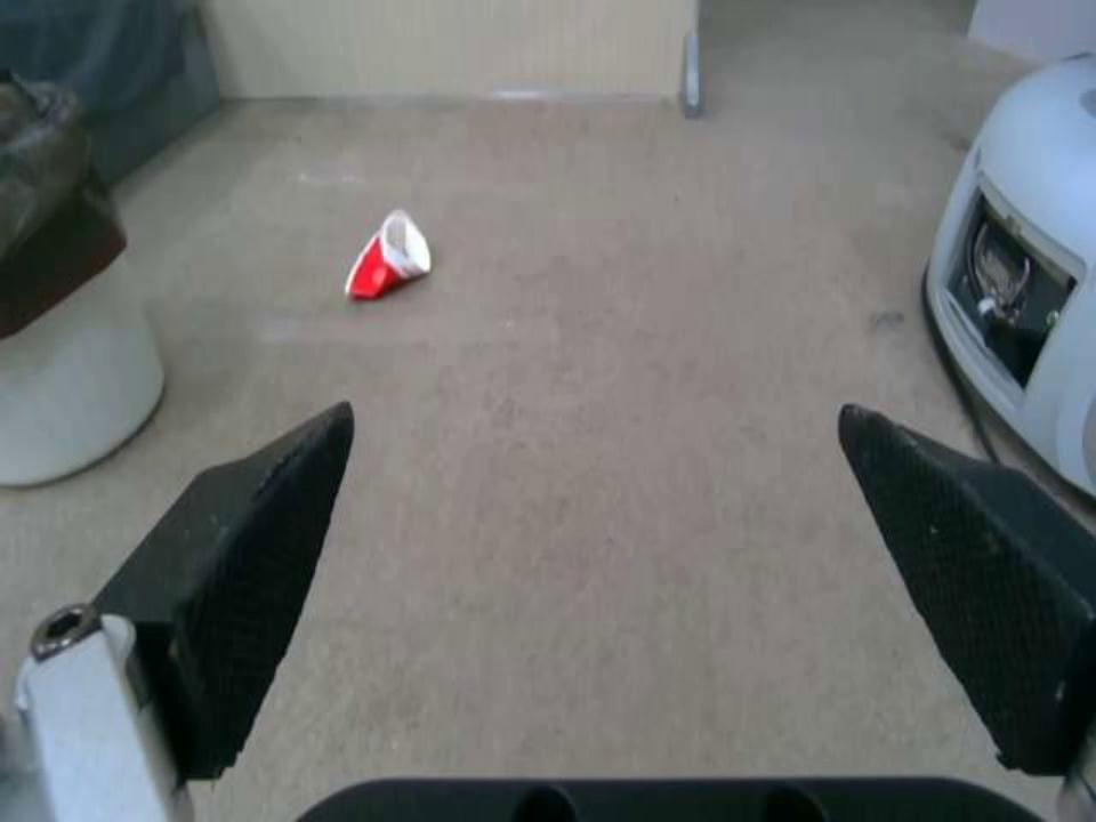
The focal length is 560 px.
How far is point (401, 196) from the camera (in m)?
1.130
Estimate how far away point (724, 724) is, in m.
0.437
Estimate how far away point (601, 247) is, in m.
0.961
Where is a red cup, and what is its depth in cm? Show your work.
Position in the image: (388, 257)
Opposite edges: (349, 272), (423, 236)
Span in the image = sqrt((423 - 349)**2 + (272 - 236)**2) = 82 px
Physical span ~ 12.9 cm
Distance = focal length * physical span / span in the image = 560 * 12.9 / 82 = 88.1 cm
